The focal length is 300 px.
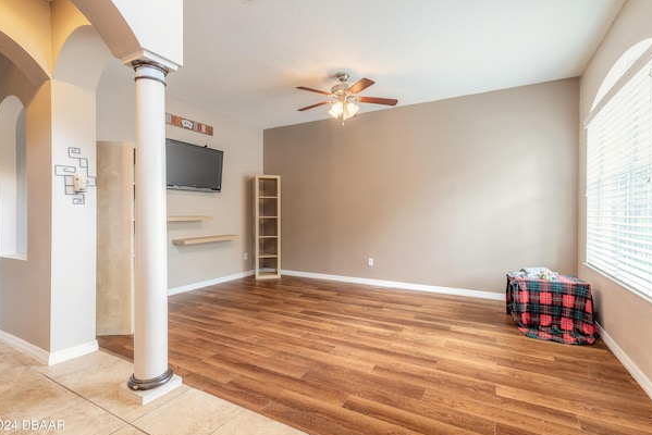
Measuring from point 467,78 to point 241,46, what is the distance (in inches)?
104

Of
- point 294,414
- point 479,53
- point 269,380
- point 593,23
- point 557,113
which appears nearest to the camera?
point 294,414

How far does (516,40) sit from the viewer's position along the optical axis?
9.19ft

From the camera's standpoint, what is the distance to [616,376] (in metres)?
2.17

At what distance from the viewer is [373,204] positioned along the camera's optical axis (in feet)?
16.1

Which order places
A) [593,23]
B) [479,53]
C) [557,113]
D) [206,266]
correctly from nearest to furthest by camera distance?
[593,23] < [479,53] < [557,113] < [206,266]

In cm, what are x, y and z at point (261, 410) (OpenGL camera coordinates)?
(-38, -115, -181)

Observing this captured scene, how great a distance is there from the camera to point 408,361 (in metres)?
2.40

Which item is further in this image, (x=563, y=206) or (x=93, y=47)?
(x=563, y=206)

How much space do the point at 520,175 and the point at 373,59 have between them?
246cm

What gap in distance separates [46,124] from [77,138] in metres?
0.20

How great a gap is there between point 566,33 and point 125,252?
4573mm

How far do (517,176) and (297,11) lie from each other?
11.0 feet

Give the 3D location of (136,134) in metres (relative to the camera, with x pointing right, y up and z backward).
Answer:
(-1.18, 0.52, -1.87)

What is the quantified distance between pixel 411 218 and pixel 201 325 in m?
3.19

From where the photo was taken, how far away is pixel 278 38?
2.77 meters

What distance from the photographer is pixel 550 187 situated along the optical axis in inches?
149

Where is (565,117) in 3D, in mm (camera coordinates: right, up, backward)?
(2933, 1220, -3675)

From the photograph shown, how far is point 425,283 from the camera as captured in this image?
4.52 m

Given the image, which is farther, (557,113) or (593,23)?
(557,113)

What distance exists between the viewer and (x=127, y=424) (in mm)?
1671

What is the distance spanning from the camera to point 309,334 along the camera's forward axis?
9.66ft

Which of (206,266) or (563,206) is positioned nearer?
(563,206)
